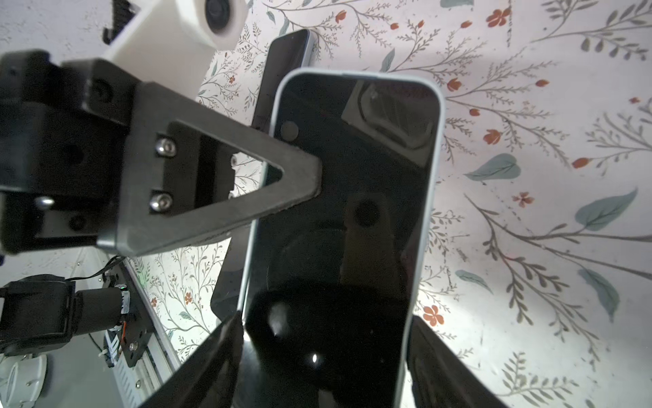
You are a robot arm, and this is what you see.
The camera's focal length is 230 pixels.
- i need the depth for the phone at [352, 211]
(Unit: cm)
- 9.4 cm
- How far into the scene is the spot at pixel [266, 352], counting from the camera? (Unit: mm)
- 94 mm
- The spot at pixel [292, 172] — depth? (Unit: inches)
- 3.7 in
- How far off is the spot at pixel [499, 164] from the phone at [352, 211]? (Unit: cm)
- 14.7 cm
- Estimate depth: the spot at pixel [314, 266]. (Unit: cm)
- 9.5 cm
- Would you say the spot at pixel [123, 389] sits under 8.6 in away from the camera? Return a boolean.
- false
